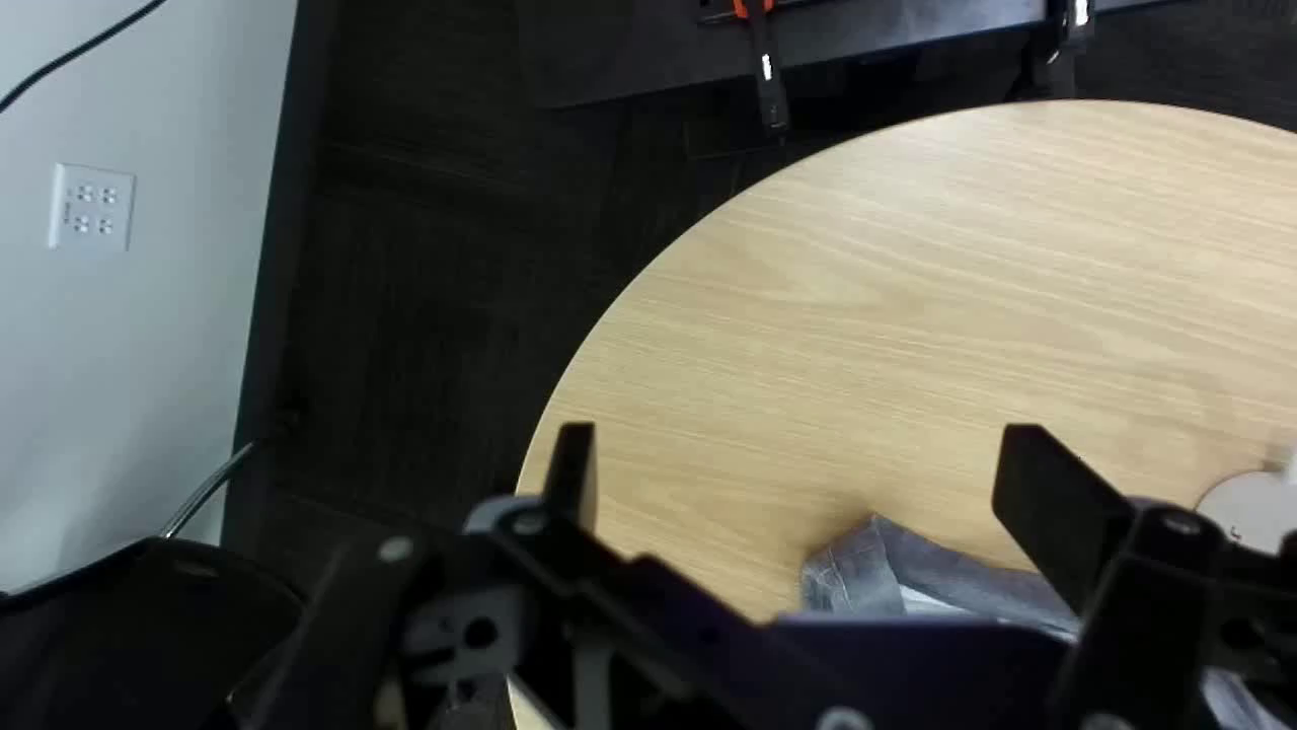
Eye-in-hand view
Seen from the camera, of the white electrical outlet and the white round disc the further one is the white electrical outlet.
